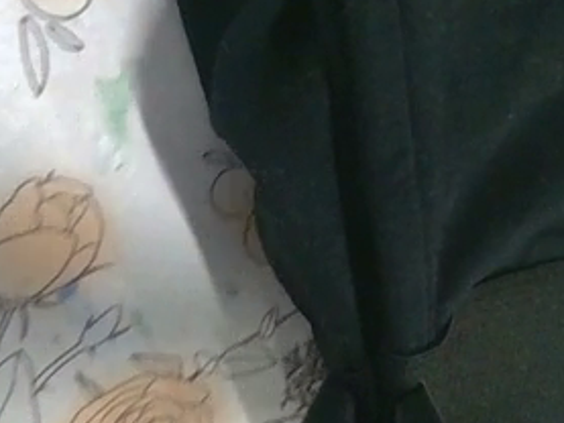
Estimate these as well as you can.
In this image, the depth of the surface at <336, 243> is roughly 135 millimeters.
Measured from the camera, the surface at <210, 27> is 134 millimeters away.
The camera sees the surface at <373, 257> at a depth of 133 millimeters.
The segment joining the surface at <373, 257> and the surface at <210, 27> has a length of 42 millimeters.
